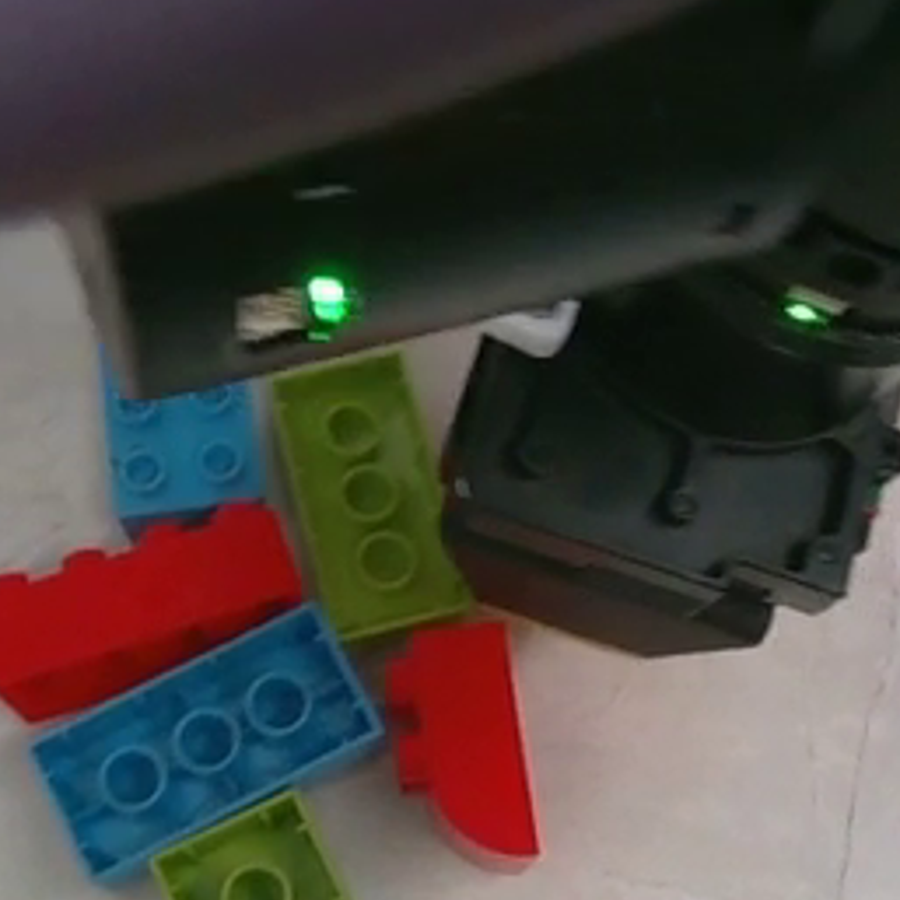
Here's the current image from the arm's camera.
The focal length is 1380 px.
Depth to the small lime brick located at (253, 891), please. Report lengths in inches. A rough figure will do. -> Approx. 11 inches.
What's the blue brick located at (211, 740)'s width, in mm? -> Approx. 30 millimeters.
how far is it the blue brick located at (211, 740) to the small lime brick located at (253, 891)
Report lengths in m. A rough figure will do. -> Approx. 0.03 meters.
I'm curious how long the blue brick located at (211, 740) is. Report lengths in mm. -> Approx. 64 millimeters.
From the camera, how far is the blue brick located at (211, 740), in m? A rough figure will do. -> Approx. 0.27 meters.
